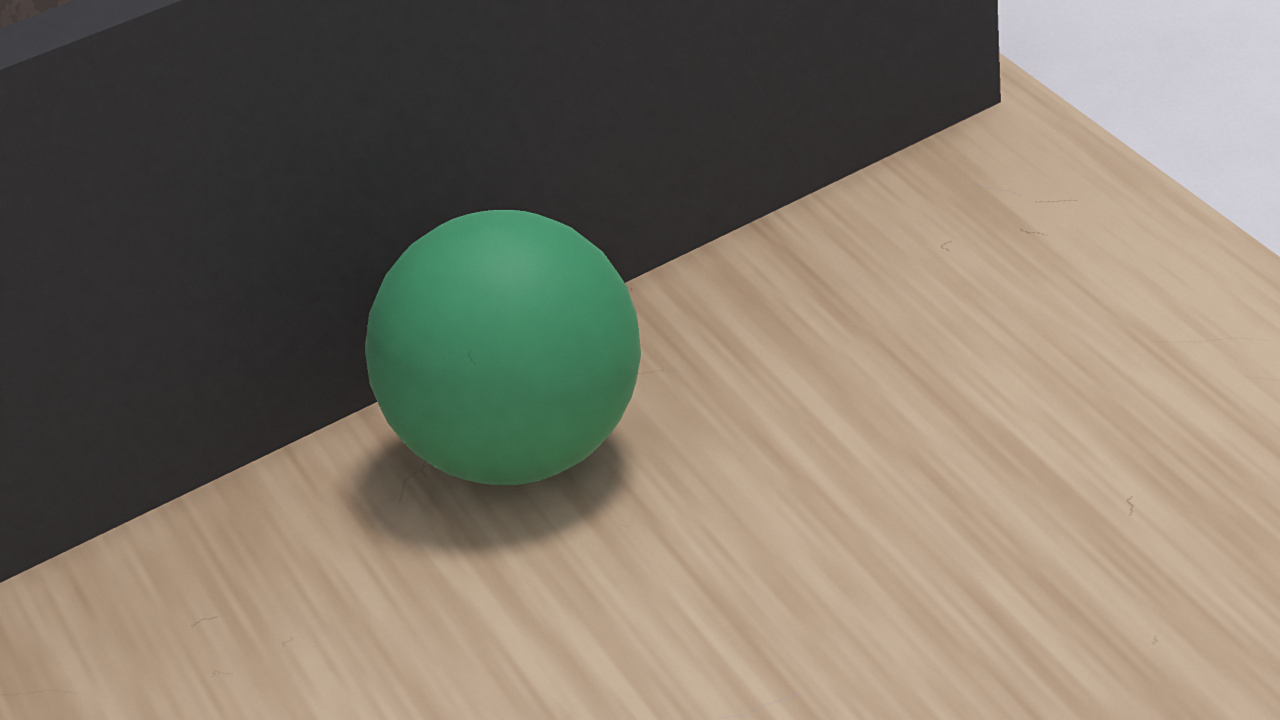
Input: I want to know how far the ball near (503, 347) is from the camera. No need to be exact. Tell me briefly.
Output: Depth: 47 centimeters.
Input: I want to know how far the surface at (613, 301) is from the camera. No need to be exact. Tell me briefly.
Output: Depth: 48 centimeters.
Input: I want to know how far the surface at (1070, 595) is from the camera. No need to be exact. Tell me briefly.
Output: Depth: 46 centimeters.
Input: I want to know how far the surface at (582, 53) is from the camera. No need to be exact. Tell me briefly.
Output: Depth: 52 centimeters.
Input: I want to know how far the surface at (670, 116) is from the camera. No need to be exact. Tell me briefly.
Output: Depth: 54 centimeters.
Input: I want to know how far the surface at (752, 151) is from the camera. No need to be exact. Tell me briefly.
Output: Depth: 55 centimeters.
Input: Checking: how far is the surface at (380, 222) from my camera right now? No need to be exact. Answer in a sentence.
Output: The camera is 51 centimeters from the surface at (380, 222).
Input: Give me the depth of the surface at (566, 643). No need to be exact. Answer in a sentence.
Output: The surface at (566, 643) sits about 46 centimeters away.
